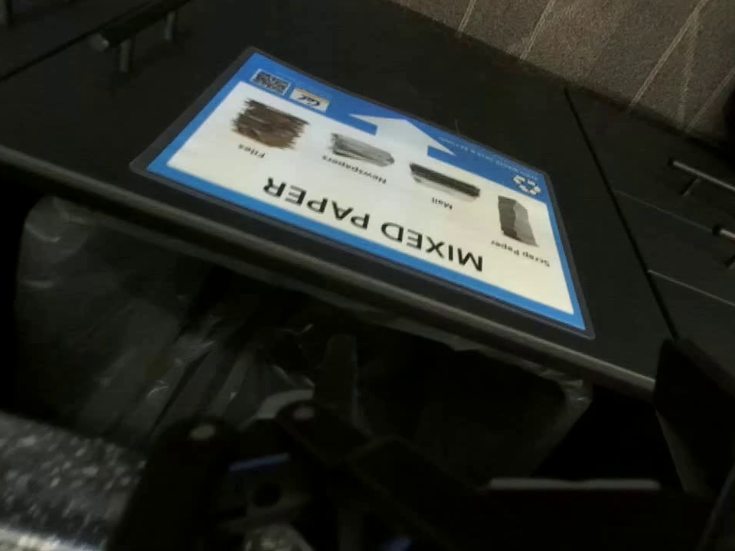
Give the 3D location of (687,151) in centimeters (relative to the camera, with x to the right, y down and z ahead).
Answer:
(43.9, -17.1, 74.7)

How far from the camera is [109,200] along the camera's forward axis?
0.299 meters

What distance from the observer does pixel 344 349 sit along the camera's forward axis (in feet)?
0.484

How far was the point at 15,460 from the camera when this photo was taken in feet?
0.561

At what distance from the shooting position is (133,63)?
39.4cm

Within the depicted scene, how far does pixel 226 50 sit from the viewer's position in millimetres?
460

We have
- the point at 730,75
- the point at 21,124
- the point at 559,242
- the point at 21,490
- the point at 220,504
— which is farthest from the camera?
the point at 730,75

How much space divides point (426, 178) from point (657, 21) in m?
0.629

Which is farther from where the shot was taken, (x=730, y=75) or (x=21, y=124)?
(x=730, y=75)

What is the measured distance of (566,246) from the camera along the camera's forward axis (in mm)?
419

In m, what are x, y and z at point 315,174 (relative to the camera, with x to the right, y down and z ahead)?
(-0.034, -0.066, 0.372)

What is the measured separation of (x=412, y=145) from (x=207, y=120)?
0.162 m

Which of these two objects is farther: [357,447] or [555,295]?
[555,295]

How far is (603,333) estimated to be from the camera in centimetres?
34.9

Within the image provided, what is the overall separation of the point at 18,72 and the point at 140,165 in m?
0.101

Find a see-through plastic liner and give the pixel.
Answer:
(102, 314)

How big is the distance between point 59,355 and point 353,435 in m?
0.400

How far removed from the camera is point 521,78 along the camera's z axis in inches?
28.50
